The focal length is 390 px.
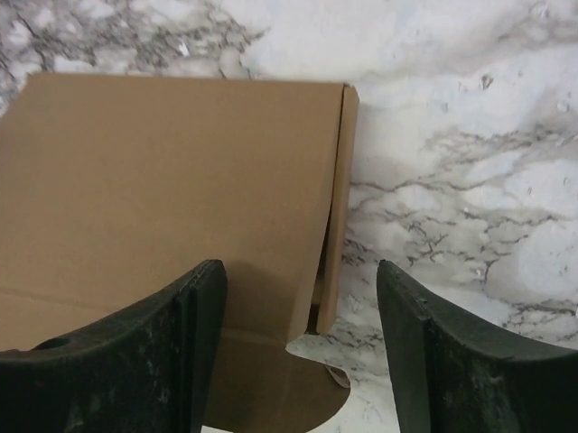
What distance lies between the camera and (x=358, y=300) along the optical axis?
0.748 feet

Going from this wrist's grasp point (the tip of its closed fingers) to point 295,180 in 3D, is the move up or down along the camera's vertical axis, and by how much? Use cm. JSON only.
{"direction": "up", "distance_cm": 3.6}

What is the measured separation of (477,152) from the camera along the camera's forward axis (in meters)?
0.21

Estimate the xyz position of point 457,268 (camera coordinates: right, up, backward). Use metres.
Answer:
(0.094, -0.029, -0.213)

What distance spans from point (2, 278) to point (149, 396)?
0.445ft

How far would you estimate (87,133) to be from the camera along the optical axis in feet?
0.69

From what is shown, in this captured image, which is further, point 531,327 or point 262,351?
point 531,327

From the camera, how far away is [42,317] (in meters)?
0.17

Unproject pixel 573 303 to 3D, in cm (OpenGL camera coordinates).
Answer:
(15.1, -4.6, -19.7)

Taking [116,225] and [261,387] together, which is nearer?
[261,387]

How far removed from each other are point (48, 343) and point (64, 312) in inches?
3.88

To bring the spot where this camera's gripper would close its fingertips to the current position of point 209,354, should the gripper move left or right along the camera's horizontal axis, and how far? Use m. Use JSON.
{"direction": "left", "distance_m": 0.030}

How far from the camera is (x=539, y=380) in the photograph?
4.3 cm

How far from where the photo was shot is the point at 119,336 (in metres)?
0.08

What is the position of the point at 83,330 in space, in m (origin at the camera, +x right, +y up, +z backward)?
(-0.043, -0.024, -0.085)

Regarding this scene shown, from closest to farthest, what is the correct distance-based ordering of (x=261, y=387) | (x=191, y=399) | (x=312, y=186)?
(x=191, y=399), (x=261, y=387), (x=312, y=186)

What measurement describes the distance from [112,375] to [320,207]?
0.12m

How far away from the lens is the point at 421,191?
0.713 feet

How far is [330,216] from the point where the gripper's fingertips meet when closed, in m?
0.05

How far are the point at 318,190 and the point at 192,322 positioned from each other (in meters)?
0.08

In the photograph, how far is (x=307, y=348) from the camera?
9.34 inches

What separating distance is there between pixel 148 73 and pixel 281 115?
4.78 inches

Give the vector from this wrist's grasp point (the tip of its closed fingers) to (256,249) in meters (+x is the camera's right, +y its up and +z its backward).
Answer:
(-0.017, 0.006, -0.015)

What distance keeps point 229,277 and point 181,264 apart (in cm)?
2.2

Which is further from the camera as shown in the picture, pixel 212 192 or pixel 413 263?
pixel 413 263

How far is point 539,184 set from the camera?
20.1 centimetres

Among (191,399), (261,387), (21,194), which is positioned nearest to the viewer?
(191,399)
